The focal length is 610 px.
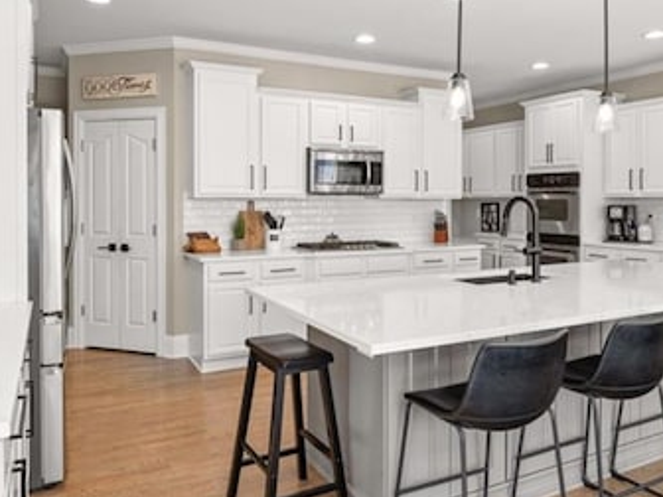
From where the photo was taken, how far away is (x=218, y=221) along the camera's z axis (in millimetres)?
5545

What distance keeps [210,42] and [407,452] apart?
13.3 feet

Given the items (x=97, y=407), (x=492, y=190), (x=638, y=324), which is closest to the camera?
(x=638, y=324)

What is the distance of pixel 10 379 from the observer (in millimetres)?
1702

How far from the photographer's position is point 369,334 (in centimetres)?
203

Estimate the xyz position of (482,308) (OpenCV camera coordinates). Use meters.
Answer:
(0.62, 0.24, 2.51)

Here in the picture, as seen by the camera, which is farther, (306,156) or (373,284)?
(306,156)

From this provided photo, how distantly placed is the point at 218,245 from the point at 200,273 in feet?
1.18

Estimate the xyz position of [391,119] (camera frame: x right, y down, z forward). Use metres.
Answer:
(0.59, -1.26, 5.86)

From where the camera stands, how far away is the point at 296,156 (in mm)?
5506

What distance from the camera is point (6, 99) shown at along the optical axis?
2.64 m

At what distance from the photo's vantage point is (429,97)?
235 inches

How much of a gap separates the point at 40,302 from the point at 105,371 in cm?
228

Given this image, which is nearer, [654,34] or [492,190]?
[654,34]

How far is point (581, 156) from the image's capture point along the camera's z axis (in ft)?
19.6

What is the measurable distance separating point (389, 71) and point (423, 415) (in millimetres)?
4379

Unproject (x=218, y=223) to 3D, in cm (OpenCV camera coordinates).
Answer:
(-100, -23, 555)

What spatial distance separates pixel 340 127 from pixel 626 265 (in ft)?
9.08

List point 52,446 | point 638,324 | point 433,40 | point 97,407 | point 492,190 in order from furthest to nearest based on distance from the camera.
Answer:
point 492,190 > point 433,40 > point 97,407 > point 52,446 > point 638,324

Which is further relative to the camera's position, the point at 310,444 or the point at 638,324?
the point at 310,444

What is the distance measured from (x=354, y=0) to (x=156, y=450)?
3.07 m

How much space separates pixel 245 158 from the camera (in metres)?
5.29

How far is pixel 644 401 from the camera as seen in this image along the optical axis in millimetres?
3197
